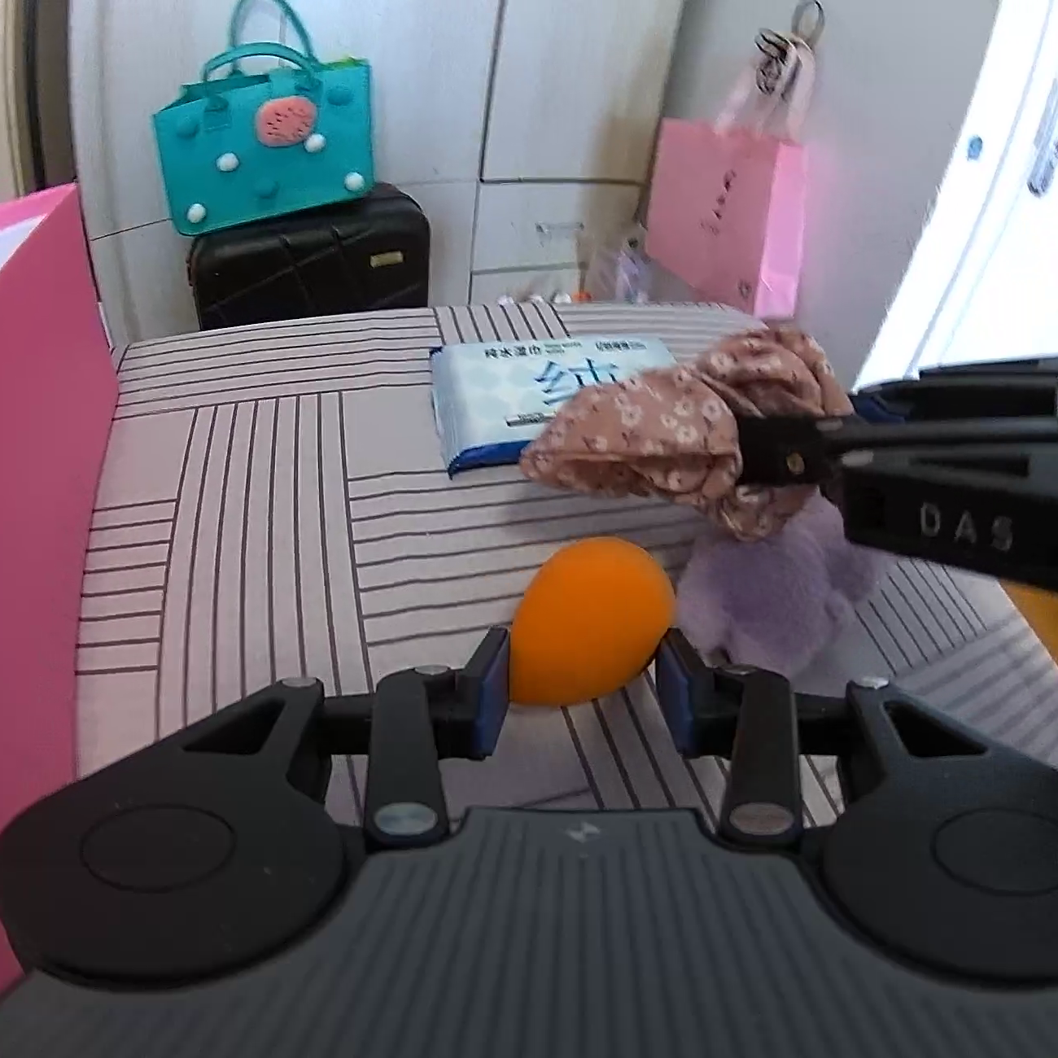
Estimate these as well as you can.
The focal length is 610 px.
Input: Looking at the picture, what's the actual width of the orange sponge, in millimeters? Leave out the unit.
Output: 38
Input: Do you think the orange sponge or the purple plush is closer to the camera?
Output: orange sponge
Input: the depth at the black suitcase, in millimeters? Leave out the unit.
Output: 758
